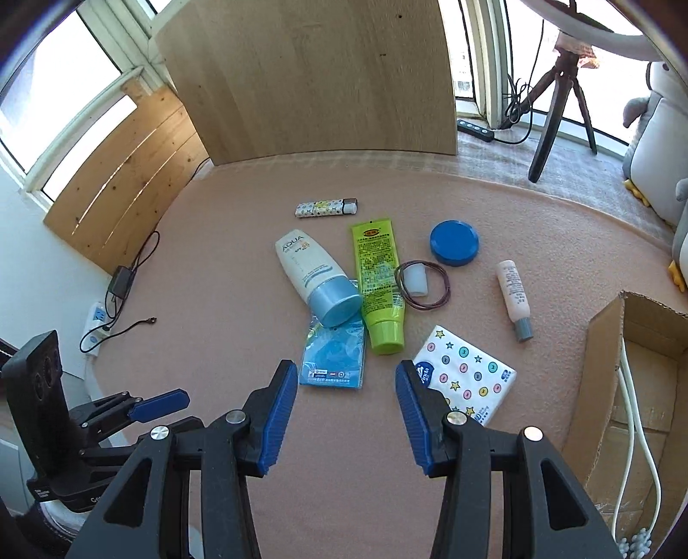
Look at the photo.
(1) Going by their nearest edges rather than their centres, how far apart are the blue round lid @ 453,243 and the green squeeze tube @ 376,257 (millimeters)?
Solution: 34
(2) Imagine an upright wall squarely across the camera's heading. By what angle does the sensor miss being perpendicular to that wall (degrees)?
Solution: 35
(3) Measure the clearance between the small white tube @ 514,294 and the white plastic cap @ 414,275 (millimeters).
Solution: 67
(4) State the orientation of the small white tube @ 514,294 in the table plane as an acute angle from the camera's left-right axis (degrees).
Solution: 86
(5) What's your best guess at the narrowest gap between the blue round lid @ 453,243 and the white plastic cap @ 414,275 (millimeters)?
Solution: 17
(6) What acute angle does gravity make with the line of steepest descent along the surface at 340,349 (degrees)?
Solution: 85
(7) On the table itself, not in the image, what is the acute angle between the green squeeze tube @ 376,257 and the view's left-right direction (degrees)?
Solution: 86
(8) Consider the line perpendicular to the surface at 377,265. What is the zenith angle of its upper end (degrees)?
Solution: 4
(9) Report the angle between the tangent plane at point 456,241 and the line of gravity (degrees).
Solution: 87
